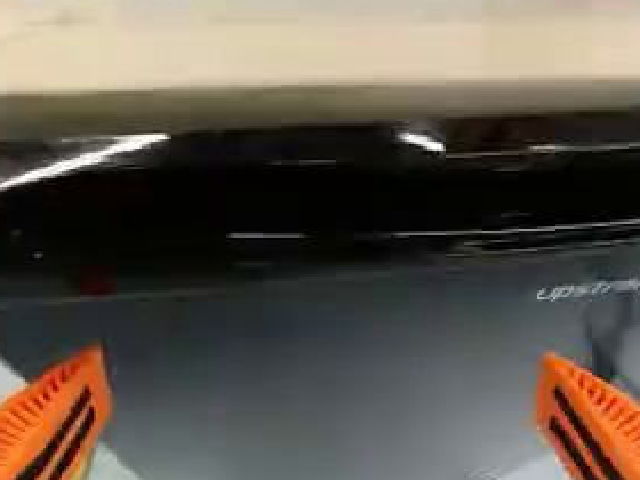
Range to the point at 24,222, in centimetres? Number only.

15.4

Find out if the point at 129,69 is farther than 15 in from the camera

No.

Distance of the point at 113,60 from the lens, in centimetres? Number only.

17.2

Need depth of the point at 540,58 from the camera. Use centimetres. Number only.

18.9

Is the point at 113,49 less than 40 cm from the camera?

Yes.

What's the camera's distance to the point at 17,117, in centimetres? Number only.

16.9

